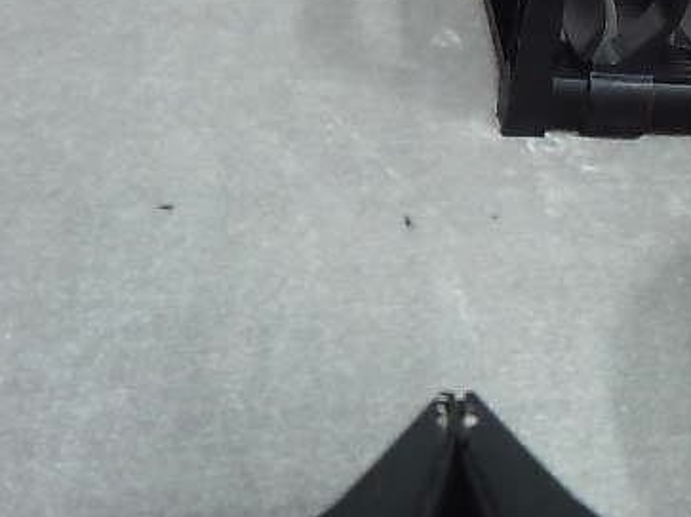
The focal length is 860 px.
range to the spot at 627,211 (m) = 0.281
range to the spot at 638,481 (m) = 0.211
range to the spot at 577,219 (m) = 0.278
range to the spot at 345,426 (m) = 0.221
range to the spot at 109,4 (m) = 0.353
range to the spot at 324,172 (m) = 0.290
